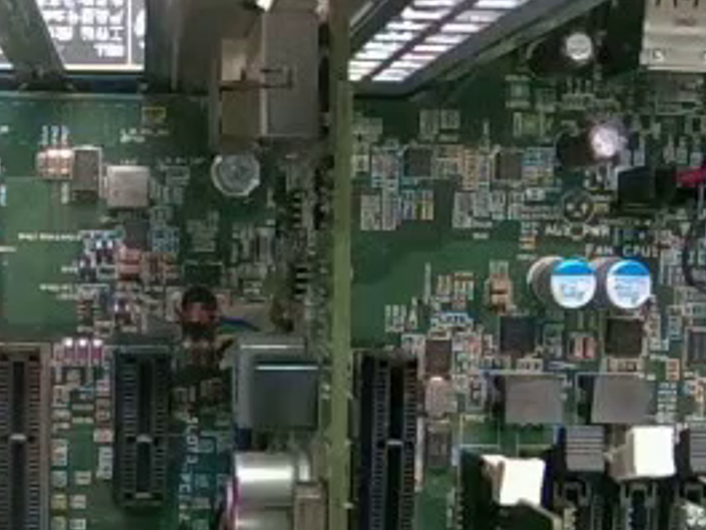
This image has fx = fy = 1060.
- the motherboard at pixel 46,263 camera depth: 17.2 cm
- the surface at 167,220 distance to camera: 17.6 cm
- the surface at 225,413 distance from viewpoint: 17.8 cm
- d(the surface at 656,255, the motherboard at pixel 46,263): 10.5 cm
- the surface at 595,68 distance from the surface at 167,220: 7.6 cm
